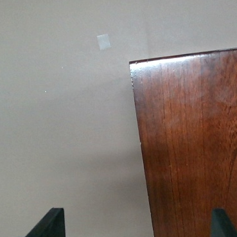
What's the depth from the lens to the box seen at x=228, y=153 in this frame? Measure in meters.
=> 0.331 meters
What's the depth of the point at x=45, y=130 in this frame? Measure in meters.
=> 0.578 meters
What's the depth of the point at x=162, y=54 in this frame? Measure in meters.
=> 0.531 meters
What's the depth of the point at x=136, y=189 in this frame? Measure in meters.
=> 0.568 meters
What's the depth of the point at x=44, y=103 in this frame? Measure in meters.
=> 0.571 meters
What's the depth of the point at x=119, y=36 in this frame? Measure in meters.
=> 0.538 meters
